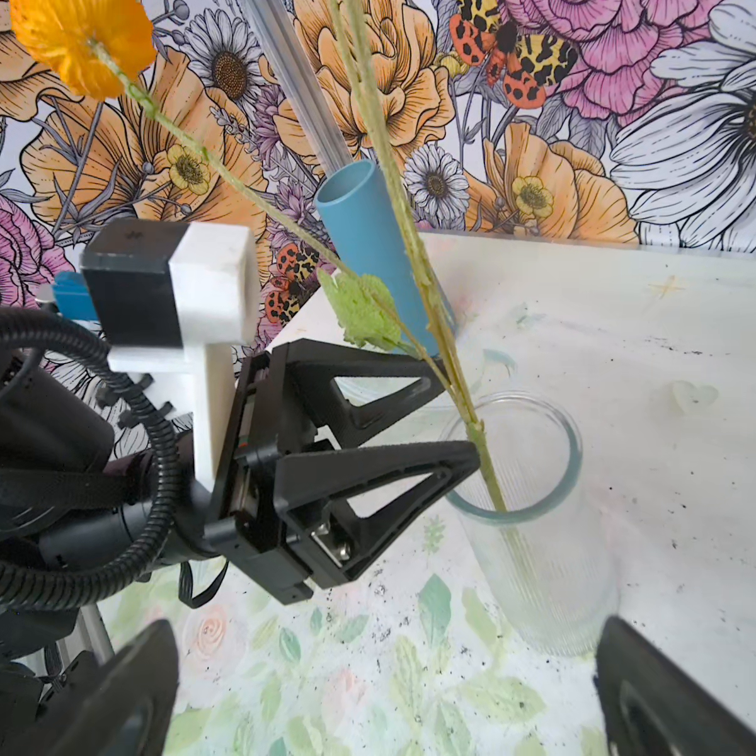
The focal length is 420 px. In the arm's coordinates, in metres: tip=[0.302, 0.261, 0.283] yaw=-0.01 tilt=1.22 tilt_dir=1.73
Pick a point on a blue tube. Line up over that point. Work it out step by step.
Blue tube: pixel (353, 198)
Going straight down, the gripper lands at: (558, 741)
Error right in the picture ≈ -0.068 m
Error up in the picture ≈ 0.368 m
Picture right, in the arm's axes = (cos(yaw), sin(yaw)) = (cos(-0.01), sin(-0.01)) = (1.000, -0.010)
Picture up, in the arm's axes = (-sin(yaw), cos(yaw)) = (0.010, 1.000)
Move = error right × picture right + error up × picture up = -0.068 × (1.000, -0.010) + 0.368 × (0.010, 1.000) = (-0.064, 0.369) m
New position = tip + move = (0.302, 0.261) + (-0.064, 0.369) = (0.238, 0.630) m
Length of the move = √((-0.064)² + 0.369²) = 0.375 m
Lined up already (within 0.02 m)? 0.375 ≥ 0.02, so no
